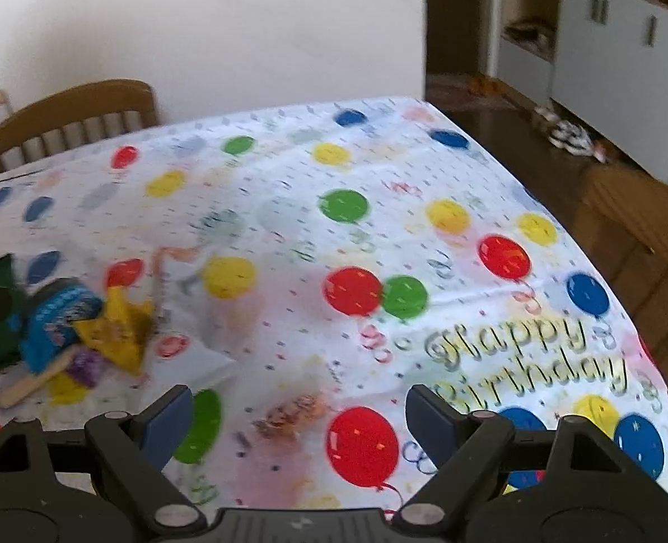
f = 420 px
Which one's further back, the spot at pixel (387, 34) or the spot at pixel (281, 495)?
spot at pixel (387, 34)
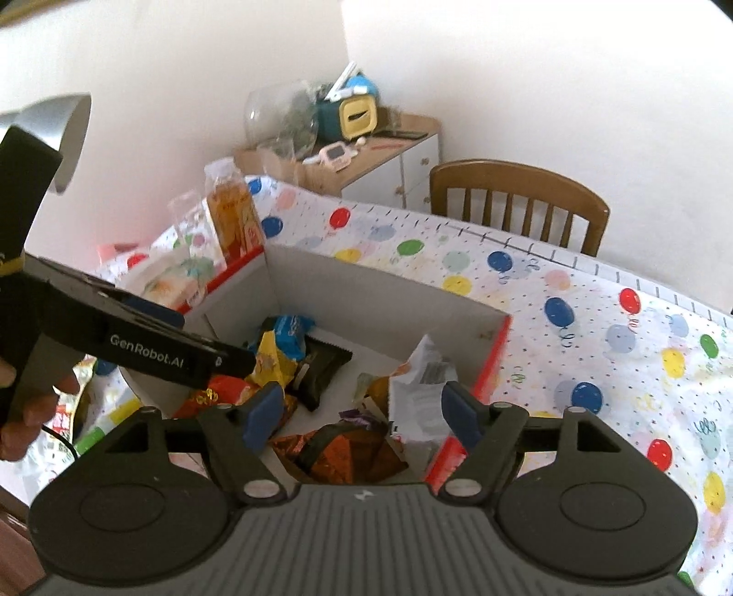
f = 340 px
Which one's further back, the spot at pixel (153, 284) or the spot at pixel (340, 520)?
spot at pixel (153, 284)
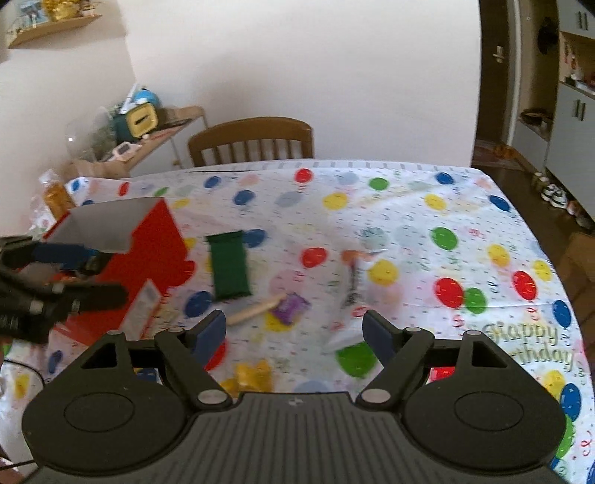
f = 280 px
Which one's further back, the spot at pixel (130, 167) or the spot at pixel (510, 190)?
spot at pixel (510, 190)
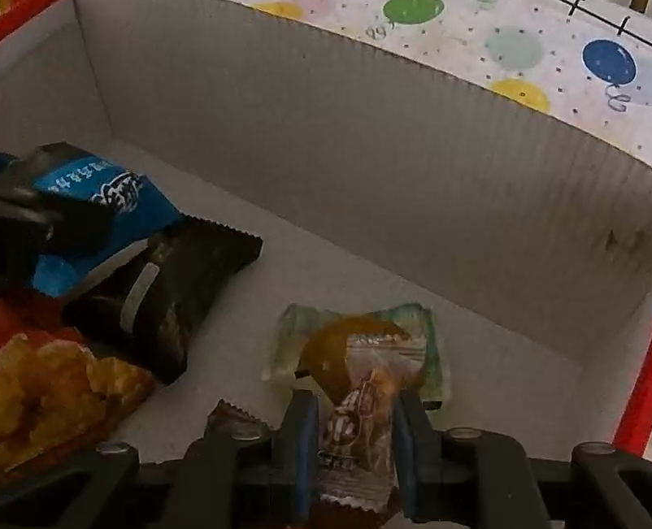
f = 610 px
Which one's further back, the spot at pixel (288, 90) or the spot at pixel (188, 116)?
spot at pixel (188, 116)
